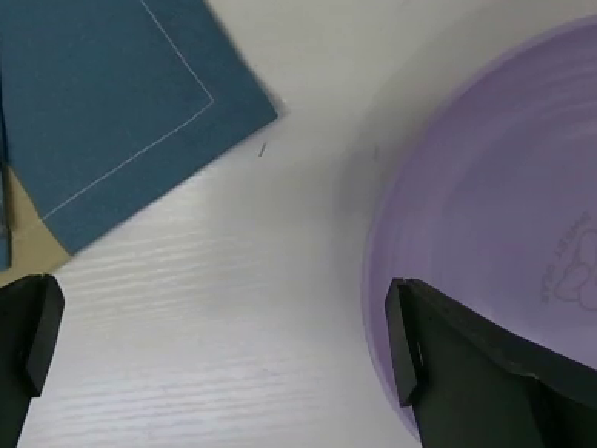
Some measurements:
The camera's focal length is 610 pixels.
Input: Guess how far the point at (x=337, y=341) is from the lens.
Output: It's about 26.4 centimetres away.
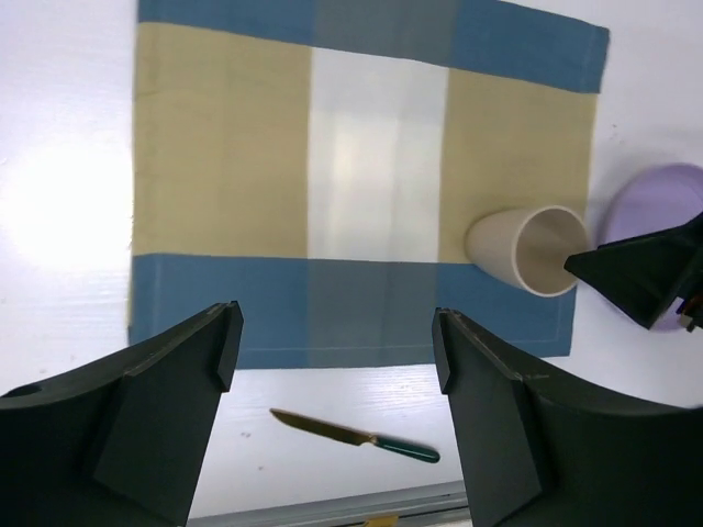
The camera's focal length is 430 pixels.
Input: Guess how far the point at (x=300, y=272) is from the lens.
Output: It's about 41.9 centimetres away.
